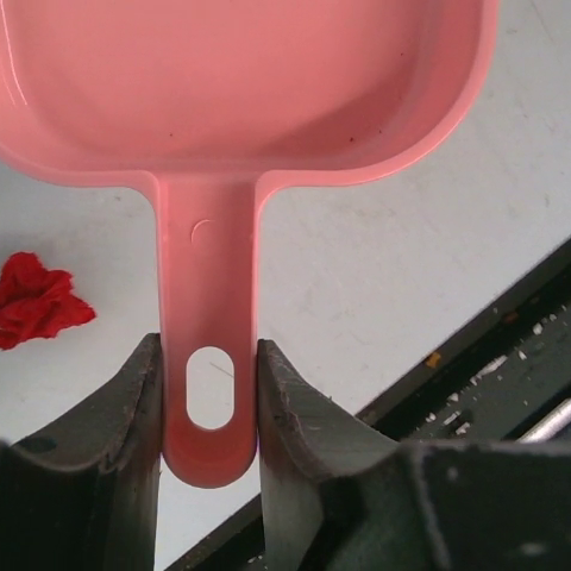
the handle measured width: 24 millimeters
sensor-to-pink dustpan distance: 138 millimeters
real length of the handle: 79 millimeters
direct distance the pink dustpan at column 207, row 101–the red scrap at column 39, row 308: 138 millimeters
